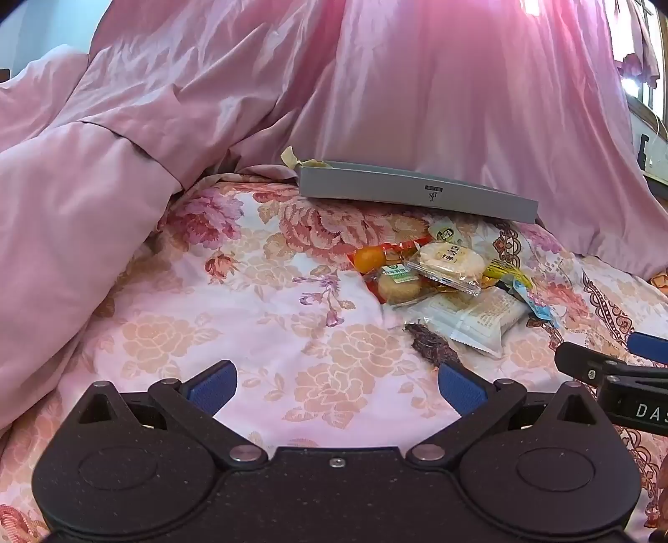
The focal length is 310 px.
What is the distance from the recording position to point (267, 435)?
0.172 m

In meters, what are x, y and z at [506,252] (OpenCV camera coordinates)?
(0.244, -0.053, 0.403)

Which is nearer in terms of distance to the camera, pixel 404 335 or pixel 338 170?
pixel 404 335

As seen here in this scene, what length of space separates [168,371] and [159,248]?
7.95 inches

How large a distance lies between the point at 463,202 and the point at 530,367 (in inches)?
8.60

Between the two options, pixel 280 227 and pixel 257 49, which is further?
pixel 257 49

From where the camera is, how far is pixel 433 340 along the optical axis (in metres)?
0.262

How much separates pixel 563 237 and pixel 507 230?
10.81 inches

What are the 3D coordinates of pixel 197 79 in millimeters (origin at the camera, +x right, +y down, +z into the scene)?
(-244, -365, 415)

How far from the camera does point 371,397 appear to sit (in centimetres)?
21.9

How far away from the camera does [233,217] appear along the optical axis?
1.239 ft

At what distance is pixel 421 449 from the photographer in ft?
0.200

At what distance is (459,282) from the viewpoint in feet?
0.926

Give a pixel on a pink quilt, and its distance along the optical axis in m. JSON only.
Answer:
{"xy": [104, 188], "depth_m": 0.227}

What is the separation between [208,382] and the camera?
10.5 cm

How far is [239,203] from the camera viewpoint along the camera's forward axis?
379 millimetres

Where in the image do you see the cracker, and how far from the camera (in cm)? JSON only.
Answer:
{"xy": [451, 260], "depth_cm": 30.2}

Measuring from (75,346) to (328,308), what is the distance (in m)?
0.243

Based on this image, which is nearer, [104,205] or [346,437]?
[346,437]
